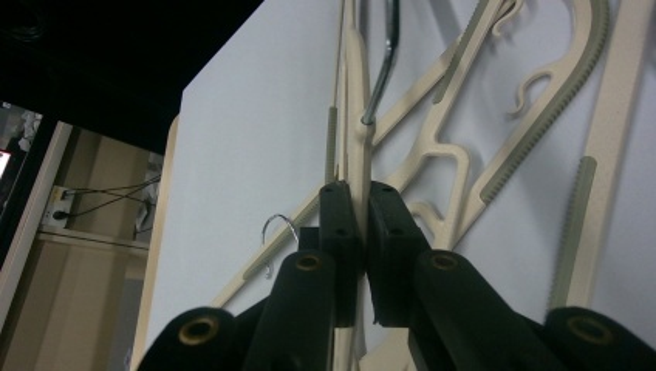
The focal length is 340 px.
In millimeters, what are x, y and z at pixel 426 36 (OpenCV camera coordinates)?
(67, -100, 224)

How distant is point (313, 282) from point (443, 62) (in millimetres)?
183

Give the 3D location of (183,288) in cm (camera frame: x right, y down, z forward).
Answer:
(-15.2, 11.0, 35.3)

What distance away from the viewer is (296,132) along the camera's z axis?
29.5cm

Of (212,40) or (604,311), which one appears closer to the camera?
(604,311)

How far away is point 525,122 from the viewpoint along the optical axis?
160 mm

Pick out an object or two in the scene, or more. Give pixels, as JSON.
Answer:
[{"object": "cream hanger", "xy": [355, 132]}]

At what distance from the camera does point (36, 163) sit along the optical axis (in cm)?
97.1

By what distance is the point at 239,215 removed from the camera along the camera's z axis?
320mm

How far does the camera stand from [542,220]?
0.145 meters

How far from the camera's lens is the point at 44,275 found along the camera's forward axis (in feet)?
4.131

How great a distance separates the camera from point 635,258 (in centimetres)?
12.2

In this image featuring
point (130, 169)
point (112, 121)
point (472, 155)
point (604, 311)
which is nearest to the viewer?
point (604, 311)

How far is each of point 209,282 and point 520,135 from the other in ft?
0.940

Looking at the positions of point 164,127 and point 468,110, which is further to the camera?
point 164,127

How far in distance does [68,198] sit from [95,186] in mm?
115

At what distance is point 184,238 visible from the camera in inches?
15.23

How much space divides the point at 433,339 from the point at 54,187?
1.697 meters
